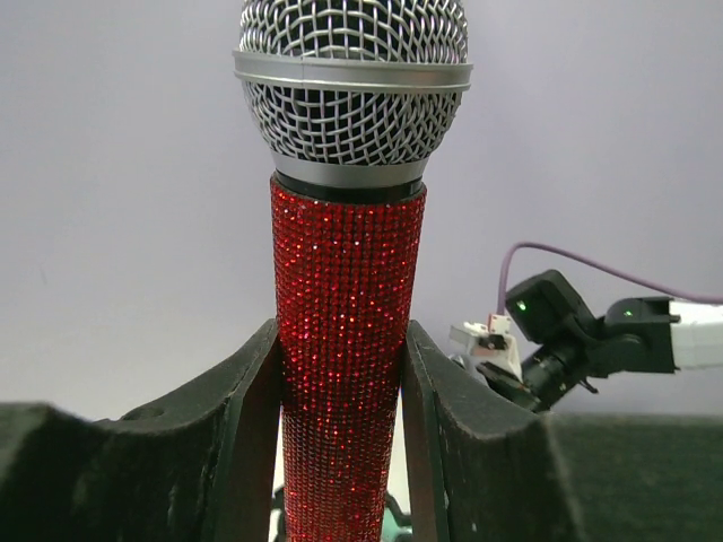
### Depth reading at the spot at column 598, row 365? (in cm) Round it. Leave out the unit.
46

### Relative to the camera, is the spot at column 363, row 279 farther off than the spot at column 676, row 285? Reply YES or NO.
NO

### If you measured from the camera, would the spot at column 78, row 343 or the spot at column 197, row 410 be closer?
spot at column 197, row 410

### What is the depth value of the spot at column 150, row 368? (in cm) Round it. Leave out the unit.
72

